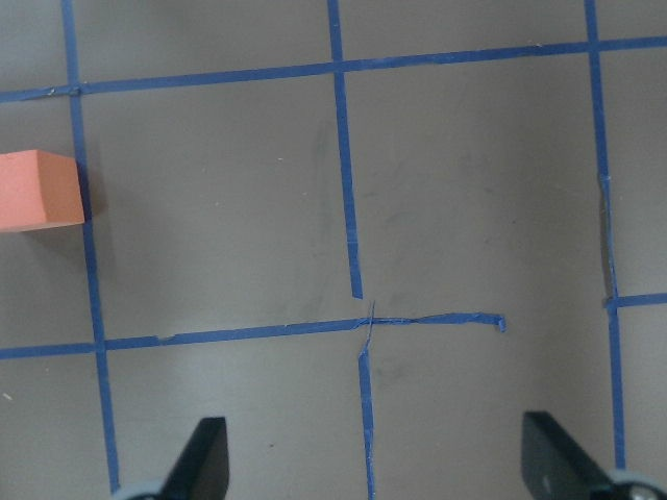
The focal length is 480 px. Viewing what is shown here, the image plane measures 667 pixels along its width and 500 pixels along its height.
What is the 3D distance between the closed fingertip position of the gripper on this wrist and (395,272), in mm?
296

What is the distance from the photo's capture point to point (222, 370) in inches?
17.89

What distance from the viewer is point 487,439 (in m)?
0.459

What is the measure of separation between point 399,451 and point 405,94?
1.097 feet

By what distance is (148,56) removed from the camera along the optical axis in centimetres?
43.9

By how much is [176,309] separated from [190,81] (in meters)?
0.210

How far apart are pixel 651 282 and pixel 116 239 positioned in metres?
0.501

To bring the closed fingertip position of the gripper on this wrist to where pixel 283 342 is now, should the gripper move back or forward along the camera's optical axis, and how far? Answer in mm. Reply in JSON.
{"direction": "forward", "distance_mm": 293}

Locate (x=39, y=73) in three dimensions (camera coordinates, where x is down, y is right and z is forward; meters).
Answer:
(-0.163, -0.270, 0.439)

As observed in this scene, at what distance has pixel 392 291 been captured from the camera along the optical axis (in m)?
0.451

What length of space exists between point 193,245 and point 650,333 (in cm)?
43.7

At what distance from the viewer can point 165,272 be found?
44.9 cm

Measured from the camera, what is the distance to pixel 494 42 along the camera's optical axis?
439 millimetres

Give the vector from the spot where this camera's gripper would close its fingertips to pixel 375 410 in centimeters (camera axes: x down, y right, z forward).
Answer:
(9.3, 2.6, 29.7)

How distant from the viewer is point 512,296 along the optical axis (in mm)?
452

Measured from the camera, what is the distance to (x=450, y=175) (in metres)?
0.446

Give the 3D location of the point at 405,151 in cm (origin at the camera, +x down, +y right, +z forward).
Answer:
(-9.2, 6.5, 44.4)

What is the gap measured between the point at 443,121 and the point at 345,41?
0.377ft

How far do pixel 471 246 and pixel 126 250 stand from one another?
0.320 meters

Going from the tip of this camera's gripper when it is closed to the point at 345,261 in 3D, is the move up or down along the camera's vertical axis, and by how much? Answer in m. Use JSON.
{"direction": "up", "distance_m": 0.048}

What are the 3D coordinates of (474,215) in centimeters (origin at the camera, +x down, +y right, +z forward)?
(-3.4, 12.9, 44.8)

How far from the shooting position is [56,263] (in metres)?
0.449
